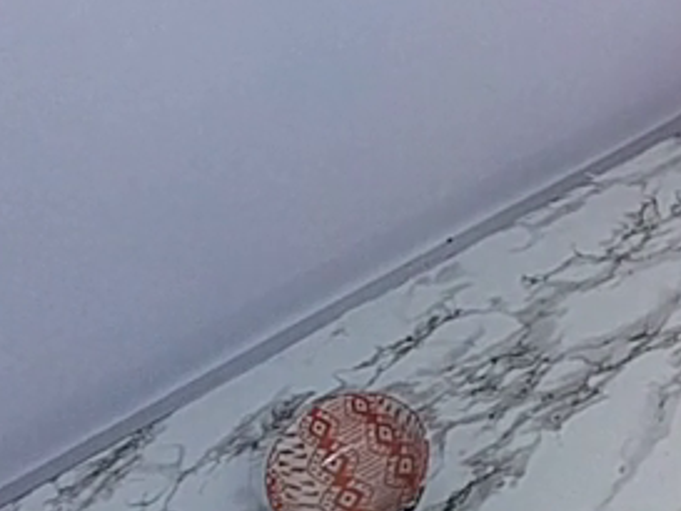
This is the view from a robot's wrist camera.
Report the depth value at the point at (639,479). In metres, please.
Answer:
0.530 m.
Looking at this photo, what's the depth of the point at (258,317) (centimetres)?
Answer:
76.5 cm.
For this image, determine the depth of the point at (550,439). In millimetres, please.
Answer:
581 mm.
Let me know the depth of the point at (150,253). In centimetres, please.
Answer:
69.4 cm.
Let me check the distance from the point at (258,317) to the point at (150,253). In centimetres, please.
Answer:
12.4 cm.
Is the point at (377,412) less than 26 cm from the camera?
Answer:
No.
